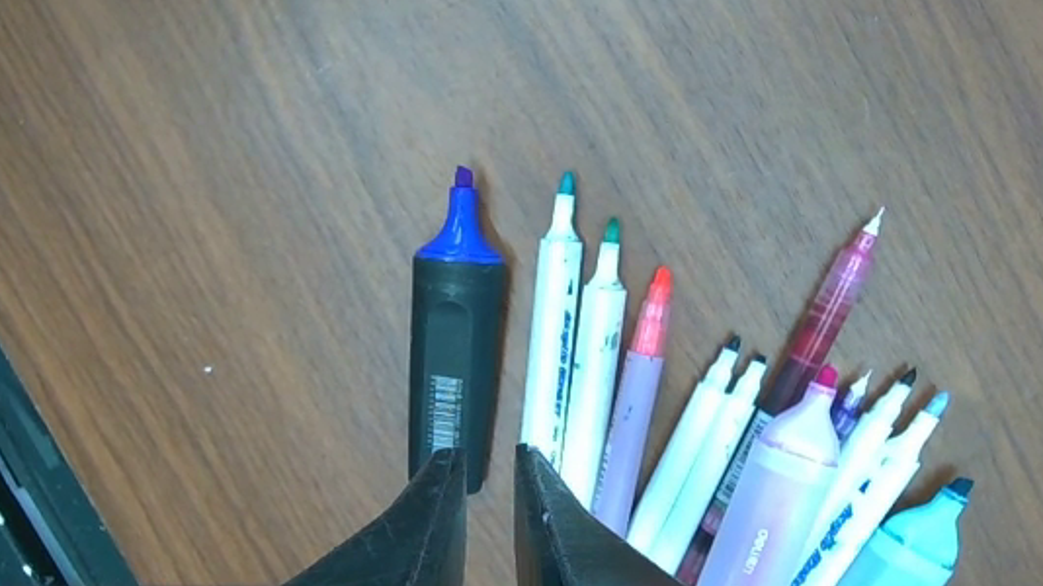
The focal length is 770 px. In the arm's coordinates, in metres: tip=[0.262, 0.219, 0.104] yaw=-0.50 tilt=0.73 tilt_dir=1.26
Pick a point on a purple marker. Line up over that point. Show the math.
Purple marker: pixel (645, 358)
Going straight down, the gripper lands at: (536, 386)
Offset right in the picture ≈ 0.032 m
Offset up in the picture ≈ 0.010 m
Picture right, in the arm's axes = (cos(yaw), sin(yaw)) = (cos(-0.50), sin(-0.50)) = (0.878, -0.479)
Picture up, in the arm's axes = (-sin(yaw), cos(yaw)) = (0.479, 0.878)
Move = offset right · picture right + offset up · picture up = 0.032 · (0.878, -0.479) + 0.010 · (0.479, 0.878) = (0.033, -0.007) m
New position = tip + move = (0.262, 0.219) + (0.033, -0.007) = (0.295, 0.212) m
Length of the move = √(0.033² + (-0.007)²) = 0.034 m
Already lined up (within 0.02 m)? 0.034 ≥ 0.02, so no
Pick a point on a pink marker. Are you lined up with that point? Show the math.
Pink marker: pixel (758, 549)
Going straight down, the gripper lands at: (536, 386)
Offset right in the picture ≈ 0.065 m
Offset up in the picture ≈ -0.041 m
Picture right, in the arm's axes = (cos(yaw), sin(yaw)) = (cos(-0.50), sin(-0.50)) = (0.878, -0.479)
Picture up, in the arm's axes = (-sin(yaw), cos(yaw)) = (0.479, 0.878)
Move = offset right · picture right + offset up · picture up = 0.065 · (0.878, -0.479) + (-0.041) · (0.479, 0.878) = (0.037, -0.067) m
New position = tip + move = (0.262, 0.219) + (0.037, -0.067) = (0.299, 0.152) m
Length of the move = √(0.037² + (-0.067)²) = 0.077 m
Lined up (within 0.02 m)? 0.077 ≥ 0.02, so no
